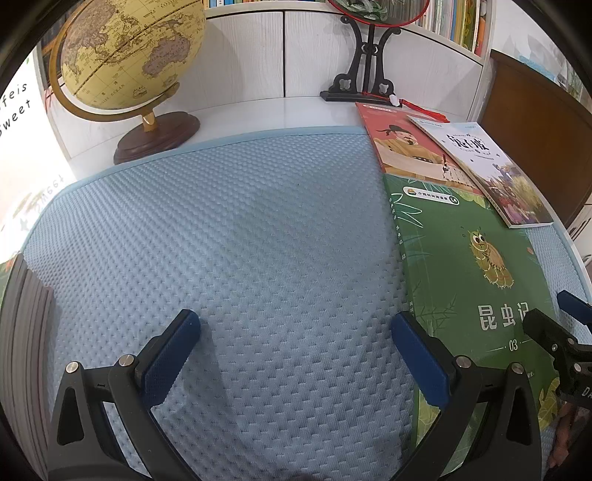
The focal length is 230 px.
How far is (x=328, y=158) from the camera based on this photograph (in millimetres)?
201

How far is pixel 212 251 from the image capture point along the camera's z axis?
135 millimetres

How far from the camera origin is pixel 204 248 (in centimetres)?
13.6

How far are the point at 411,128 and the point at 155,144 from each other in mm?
336

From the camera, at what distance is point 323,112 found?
11.70 inches

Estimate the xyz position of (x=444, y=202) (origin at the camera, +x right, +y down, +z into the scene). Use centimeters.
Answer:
(12.6, -3.6, 15.8)

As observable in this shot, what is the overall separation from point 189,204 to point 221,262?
0.06 meters

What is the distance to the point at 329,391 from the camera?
0.09 metres

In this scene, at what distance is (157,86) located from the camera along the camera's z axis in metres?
0.17

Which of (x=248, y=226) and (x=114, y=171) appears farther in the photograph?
(x=114, y=171)

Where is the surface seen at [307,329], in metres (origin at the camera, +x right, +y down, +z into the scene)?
(0.007, 0.041, 0.107)

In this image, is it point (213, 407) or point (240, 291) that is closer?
point (213, 407)

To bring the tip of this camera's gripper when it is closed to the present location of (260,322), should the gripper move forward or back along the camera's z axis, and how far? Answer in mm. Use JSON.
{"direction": "back", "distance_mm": 22}

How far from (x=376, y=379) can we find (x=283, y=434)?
0.165 feet

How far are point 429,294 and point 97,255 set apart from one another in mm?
233

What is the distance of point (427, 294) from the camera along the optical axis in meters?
0.11

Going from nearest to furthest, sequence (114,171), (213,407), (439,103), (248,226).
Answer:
(213,407) < (248,226) < (114,171) < (439,103)

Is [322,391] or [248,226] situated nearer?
[322,391]

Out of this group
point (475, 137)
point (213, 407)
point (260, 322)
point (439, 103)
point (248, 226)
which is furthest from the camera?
point (439, 103)

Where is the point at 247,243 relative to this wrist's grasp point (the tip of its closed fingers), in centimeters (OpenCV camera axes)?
(-2.8, -3.7, 0.8)

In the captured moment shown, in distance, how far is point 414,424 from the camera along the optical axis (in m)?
0.07

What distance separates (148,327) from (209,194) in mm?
110

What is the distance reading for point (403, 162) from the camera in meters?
0.19

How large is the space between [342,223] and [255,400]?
0.12 metres

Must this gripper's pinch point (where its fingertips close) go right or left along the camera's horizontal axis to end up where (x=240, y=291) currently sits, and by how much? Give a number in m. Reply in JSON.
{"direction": "left", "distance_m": 0.028}

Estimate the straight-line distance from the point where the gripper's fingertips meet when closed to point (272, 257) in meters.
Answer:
0.03

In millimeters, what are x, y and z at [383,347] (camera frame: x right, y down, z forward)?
(45, 51, 100)
